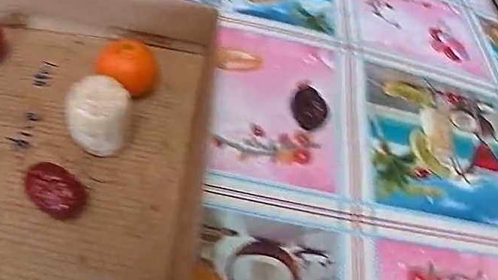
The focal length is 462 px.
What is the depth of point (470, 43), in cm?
39.3
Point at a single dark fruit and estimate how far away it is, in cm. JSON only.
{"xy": [309, 105], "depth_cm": 27.1}
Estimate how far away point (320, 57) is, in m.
0.321
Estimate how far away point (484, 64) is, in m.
0.374
